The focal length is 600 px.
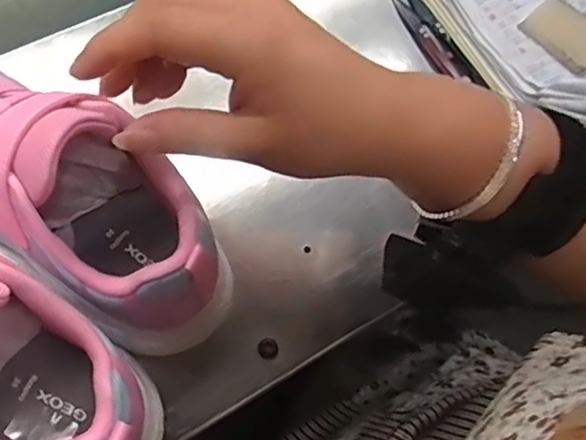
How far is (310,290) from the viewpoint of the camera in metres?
0.379

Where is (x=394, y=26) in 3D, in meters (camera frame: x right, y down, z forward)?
(0.068, -0.139, 0.452)

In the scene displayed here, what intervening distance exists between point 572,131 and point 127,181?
0.210 meters

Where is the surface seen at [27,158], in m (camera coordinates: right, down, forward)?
(-0.115, -0.027, 0.241)

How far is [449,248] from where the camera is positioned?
0.991ft

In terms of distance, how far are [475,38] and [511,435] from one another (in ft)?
1.051

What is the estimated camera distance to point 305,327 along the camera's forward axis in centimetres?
37.6

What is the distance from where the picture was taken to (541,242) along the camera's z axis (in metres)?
0.303

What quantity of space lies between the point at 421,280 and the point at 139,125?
0.161m

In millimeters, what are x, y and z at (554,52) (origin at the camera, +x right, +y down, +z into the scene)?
(177, -118, 461)

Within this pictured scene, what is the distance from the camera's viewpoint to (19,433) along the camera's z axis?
26.9 centimetres

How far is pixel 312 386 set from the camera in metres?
0.426

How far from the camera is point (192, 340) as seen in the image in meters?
0.310

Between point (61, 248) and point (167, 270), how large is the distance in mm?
49

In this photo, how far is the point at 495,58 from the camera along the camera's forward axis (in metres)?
0.450

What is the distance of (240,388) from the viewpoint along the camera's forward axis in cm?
34.4
